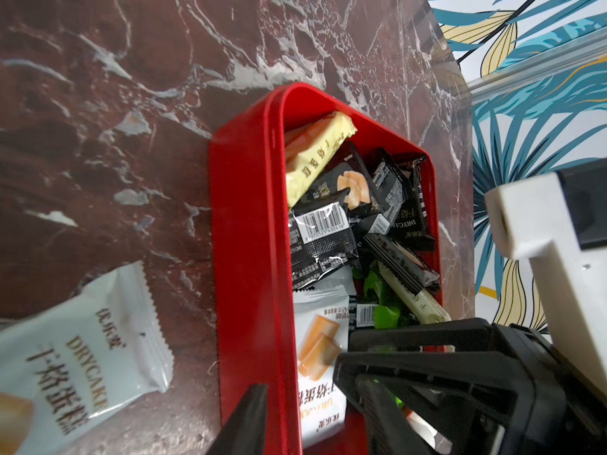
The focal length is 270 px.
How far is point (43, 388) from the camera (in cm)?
8.9
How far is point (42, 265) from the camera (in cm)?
10.1
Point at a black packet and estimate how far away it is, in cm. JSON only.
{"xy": [322, 244], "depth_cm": 14.9}
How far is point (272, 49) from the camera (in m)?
0.188
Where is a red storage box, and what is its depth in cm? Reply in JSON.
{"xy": [253, 271], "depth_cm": 12.2}
